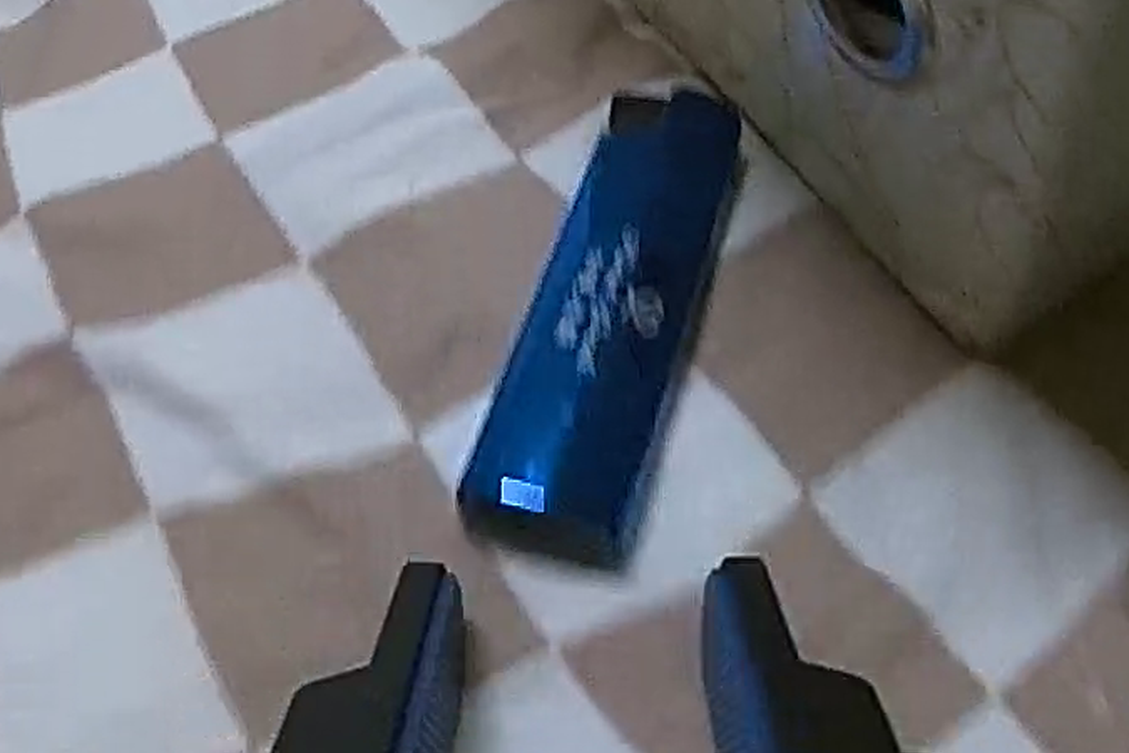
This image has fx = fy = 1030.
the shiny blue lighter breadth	0.9 inches
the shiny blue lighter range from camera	5.0 inches
